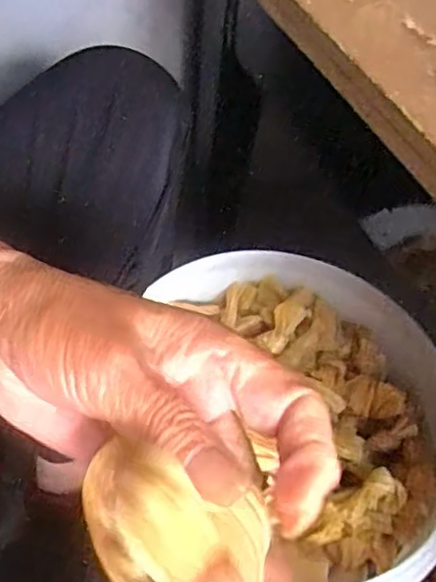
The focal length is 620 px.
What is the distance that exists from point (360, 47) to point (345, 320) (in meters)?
0.24

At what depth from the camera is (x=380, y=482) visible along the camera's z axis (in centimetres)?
45.4

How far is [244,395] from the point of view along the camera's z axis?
8.59 inches

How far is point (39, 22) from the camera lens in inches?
24.32

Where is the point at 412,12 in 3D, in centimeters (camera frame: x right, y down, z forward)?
(12.4, -18.2, 41.3)

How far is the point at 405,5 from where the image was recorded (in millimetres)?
418

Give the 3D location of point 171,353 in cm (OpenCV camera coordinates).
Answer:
(-1.7, 2.1, 21.7)

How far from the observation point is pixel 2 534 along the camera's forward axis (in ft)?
1.96

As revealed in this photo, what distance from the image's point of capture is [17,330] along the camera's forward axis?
0.21m

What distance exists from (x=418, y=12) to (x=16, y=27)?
41.0cm

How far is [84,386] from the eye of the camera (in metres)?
0.20

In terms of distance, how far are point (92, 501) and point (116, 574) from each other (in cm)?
2.2

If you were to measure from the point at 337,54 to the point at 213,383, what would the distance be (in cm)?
25.6

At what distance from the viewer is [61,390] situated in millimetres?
201

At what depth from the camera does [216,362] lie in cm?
21.9

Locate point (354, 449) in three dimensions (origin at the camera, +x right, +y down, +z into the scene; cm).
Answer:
(9.4, 11.2, 48.3)

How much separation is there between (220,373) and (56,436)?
67mm

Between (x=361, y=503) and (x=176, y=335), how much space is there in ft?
0.90
